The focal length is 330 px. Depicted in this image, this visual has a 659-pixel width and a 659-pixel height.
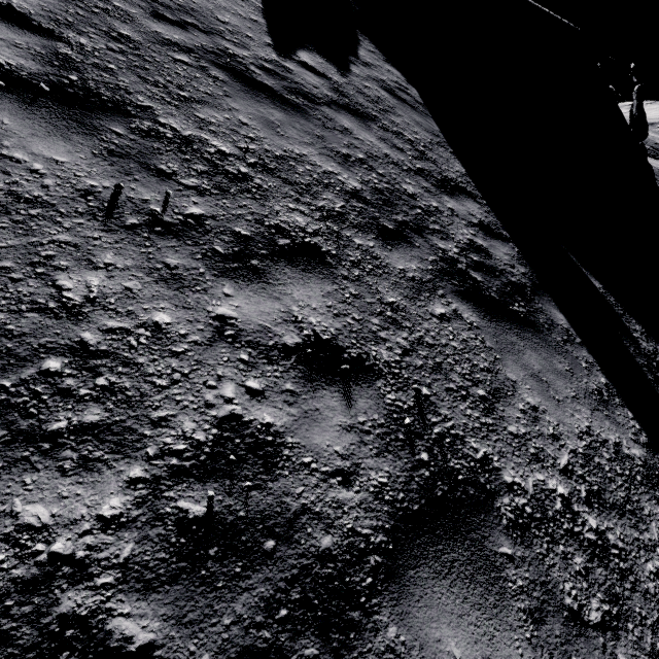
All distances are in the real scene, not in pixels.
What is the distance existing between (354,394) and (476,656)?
1427mm

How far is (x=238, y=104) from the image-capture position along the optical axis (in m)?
3.83

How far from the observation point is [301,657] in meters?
1.35

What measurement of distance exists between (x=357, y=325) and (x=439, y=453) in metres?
1.08

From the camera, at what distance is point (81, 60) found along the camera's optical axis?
3008 mm

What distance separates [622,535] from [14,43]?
6.31 meters

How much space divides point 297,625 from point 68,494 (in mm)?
1087

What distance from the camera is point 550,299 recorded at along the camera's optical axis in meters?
4.61

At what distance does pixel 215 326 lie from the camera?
6.72ft

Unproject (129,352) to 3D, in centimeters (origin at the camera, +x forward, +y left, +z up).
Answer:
(173, 105, -12)

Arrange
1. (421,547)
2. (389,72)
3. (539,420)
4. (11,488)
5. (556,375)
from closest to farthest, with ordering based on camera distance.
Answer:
(11,488)
(421,547)
(539,420)
(556,375)
(389,72)

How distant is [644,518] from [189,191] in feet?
15.3

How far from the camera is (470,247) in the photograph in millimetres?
4402

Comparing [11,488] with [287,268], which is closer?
[11,488]

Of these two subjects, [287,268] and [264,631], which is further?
[287,268]

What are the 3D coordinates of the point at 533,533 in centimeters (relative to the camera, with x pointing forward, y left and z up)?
(220, -137, -137)

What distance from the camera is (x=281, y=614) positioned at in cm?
140

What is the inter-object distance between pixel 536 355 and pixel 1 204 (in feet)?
15.0

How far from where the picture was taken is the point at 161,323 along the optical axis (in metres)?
1.90

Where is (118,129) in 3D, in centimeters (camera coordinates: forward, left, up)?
(270, 172, 164)

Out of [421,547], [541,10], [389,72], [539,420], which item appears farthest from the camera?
[541,10]

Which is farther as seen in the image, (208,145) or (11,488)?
(208,145)

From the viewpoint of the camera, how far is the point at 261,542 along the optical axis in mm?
1511
